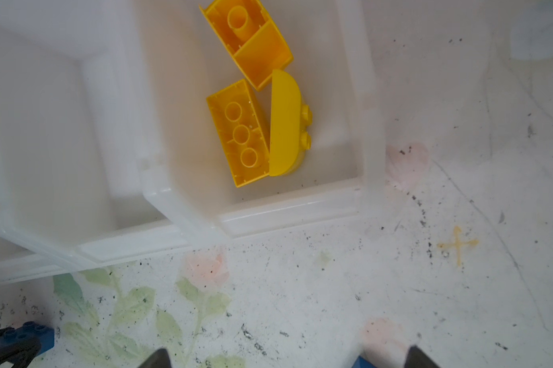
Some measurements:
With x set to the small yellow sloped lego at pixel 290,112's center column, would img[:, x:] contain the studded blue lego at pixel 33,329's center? no
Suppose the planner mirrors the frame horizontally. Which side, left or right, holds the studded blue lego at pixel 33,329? right
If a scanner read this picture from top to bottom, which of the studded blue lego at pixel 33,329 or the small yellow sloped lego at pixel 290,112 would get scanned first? the small yellow sloped lego
